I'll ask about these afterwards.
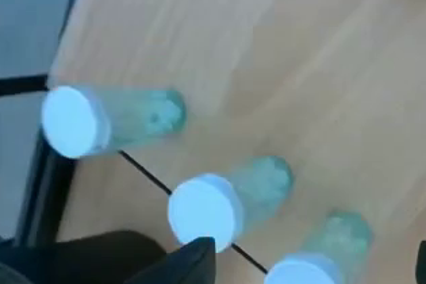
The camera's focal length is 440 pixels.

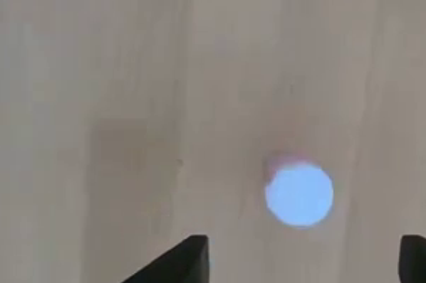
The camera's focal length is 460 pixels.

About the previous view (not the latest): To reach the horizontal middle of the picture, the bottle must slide right.
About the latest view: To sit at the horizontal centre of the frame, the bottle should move left.
